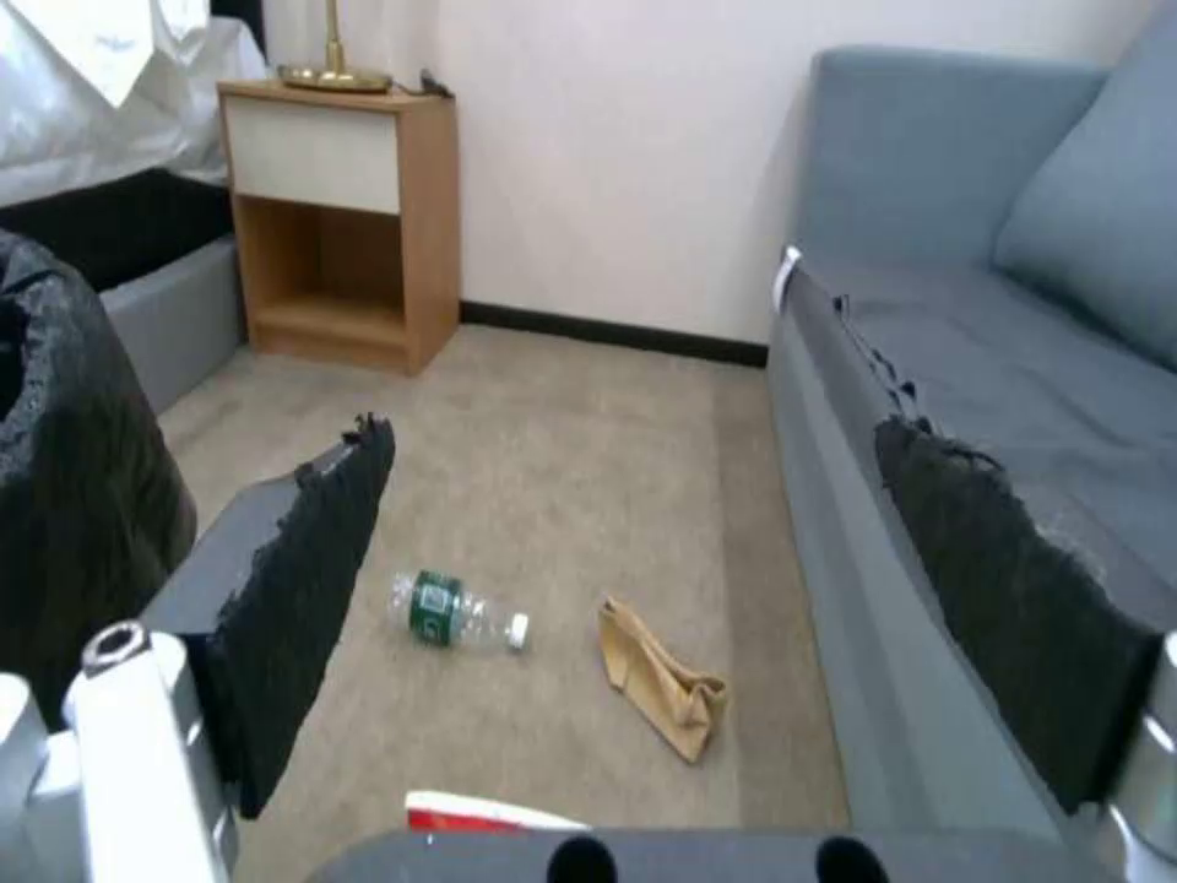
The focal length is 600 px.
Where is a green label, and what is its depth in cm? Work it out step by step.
Pixel: (435, 592)
Endpoints: (411, 604), (455, 612)
Apparent span = √((455 − 411)² + (612 − 604)²) = 45 px
Physical span ≈ 5.5 cm
Distance = focal length × physical span ÷ apparent span = 600 × 5.5 ÷ 45 = 73.3 cm
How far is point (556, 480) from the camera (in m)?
1.084
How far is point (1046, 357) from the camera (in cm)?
74.6
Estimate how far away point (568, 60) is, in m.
1.403
